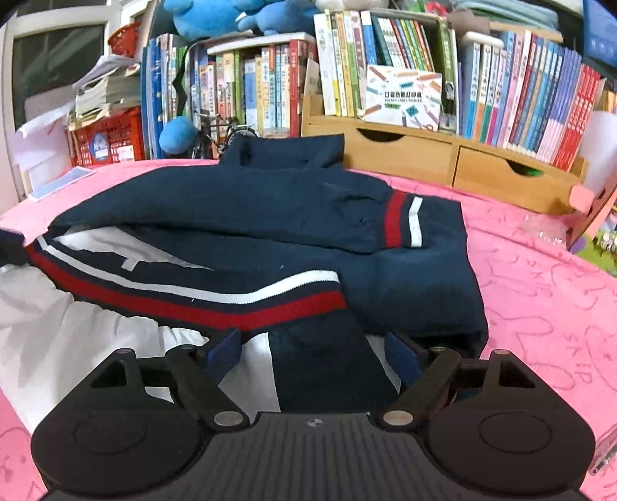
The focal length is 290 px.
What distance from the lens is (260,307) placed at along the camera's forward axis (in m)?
0.171

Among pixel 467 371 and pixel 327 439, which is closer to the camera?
pixel 327 439

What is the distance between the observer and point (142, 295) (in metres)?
0.178

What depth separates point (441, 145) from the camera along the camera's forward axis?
1.225 feet

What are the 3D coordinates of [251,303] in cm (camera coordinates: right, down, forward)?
(-3.8, 2.2, 17.5)

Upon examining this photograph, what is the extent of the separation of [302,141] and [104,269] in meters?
0.305

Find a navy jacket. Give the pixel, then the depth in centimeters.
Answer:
(269, 207), 25.0 centimeters

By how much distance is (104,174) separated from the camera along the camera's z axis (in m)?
0.487

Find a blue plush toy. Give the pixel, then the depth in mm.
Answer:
(177, 135), 461 mm

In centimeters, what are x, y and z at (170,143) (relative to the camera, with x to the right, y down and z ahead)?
(-27.2, -23.4, 46.7)

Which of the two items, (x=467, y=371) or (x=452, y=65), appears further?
(x=452, y=65)

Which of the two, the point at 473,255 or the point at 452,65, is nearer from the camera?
the point at 473,255

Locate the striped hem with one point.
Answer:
[215, 305]

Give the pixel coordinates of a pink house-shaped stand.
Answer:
[601,215]

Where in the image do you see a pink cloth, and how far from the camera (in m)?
[540,292], 0.202 m

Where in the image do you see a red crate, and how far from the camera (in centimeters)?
(112, 139), 51.2 centimeters

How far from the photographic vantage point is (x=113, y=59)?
0.379 metres

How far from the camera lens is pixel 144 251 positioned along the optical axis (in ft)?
0.714

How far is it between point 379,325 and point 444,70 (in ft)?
1.444

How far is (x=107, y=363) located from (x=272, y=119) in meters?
0.498

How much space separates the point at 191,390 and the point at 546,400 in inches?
3.68

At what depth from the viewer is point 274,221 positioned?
0.777ft

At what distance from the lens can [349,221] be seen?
0.243m
